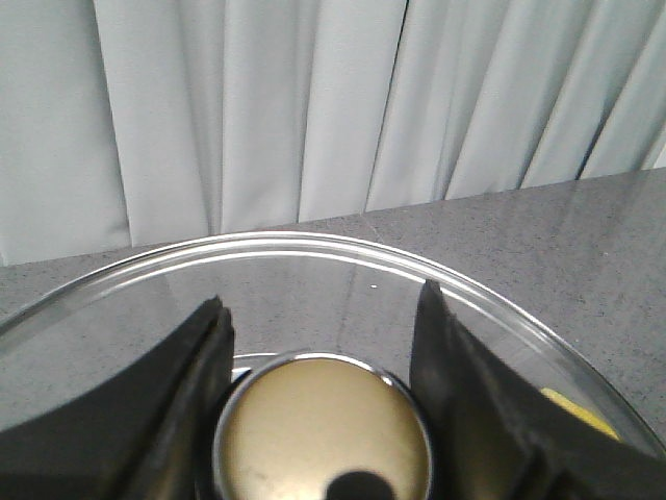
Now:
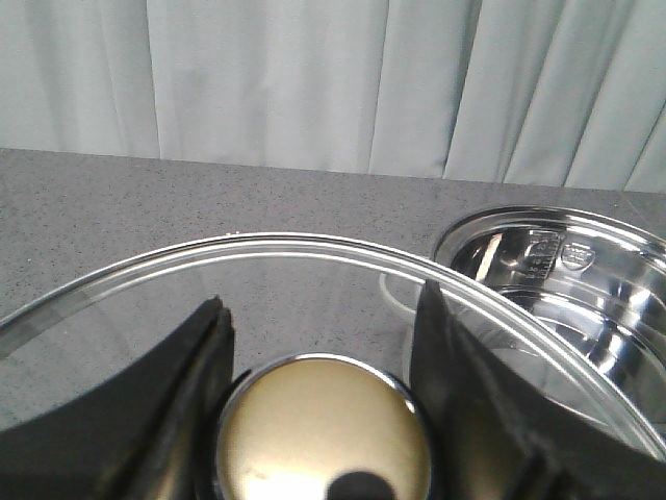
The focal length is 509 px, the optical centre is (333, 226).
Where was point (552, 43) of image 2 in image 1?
[228, 45]
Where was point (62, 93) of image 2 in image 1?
out of view
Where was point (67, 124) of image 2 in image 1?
out of view
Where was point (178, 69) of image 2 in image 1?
out of view
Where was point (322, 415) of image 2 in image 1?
moved
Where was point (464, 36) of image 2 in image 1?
[90, 43]
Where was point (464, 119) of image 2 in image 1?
[133, 163]
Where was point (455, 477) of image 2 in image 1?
on the gripper
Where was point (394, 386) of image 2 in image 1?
moved
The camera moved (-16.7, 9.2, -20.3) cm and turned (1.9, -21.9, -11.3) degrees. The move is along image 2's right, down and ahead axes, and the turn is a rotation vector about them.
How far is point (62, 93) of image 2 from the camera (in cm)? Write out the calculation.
Same point in image 1: out of view, so can't triangulate
Estimated depth ≈ 72.3 cm
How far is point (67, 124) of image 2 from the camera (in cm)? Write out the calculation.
Same point in image 1: out of view, so can't triangulate
Estimated depth ≈ 75.3 cm
